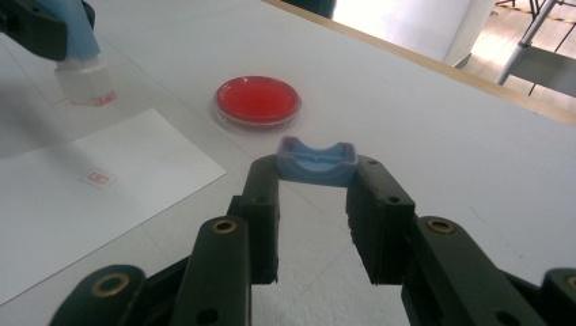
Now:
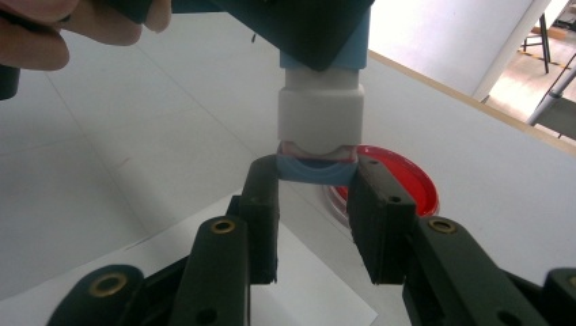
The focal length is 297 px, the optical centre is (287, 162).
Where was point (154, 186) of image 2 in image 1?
[82, 109]
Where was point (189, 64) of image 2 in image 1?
[127, 30]
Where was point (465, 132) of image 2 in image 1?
[361, 65]
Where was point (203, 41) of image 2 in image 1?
[143, 11]
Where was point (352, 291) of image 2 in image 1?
[214, 160]
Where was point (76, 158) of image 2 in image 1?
[25, 95]
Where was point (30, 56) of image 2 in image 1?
out of view
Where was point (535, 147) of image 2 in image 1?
[423, 73]
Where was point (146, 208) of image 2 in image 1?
[74, 121]
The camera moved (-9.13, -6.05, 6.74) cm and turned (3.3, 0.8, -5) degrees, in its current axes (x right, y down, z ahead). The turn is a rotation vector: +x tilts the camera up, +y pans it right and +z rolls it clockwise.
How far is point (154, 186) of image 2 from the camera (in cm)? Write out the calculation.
Match in image 1: (82, 109)
Lens distortion: small
Corrected for the turn = (82, 109) rotated by (-3.3, -0.8, 5) degrees = (83, 108)
Disparity in y = 108 − 186 = -78 px
Pixels from centre = 108 − 162 = -54 px
Depth = (focal length × move down − pixels from centre × move ahead) / disparity = (297 × (-6.05) − (-54) × 6.74) / (-78) = (-1796.85 − (-363.96)) / (-78) = -1432.89 / (-78) = 18.4 cm
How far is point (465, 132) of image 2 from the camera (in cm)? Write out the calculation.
Match in image 1: (361, 65)
Lens distortion: small
Corrected for the turn = (361, 65) rotated by (-3.3, -0.8, 5) degrees = (363, 90)
Disparity in x = 363 − 465 = -102 px
Pixels from centre = 363 − 287 = 76 px
Depth = (focal length × move right − pixels from centre × move ahead) / disparity = (297 × (-9.13) − 76 × 6.74) / (-102) = (-2711.61 − 512.24) / (-102) = -3223.85 / (-102) = 31.6 cm
